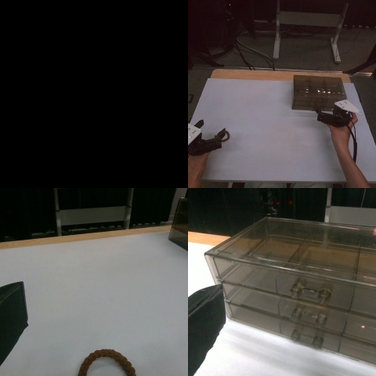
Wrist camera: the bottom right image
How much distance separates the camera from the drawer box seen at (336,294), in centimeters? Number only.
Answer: 14.5
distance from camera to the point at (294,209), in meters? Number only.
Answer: 1.781
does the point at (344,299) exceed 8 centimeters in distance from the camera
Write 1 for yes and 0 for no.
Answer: 1
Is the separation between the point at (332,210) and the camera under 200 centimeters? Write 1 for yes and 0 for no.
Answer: 1
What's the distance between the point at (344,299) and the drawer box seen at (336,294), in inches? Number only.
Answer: 0.3
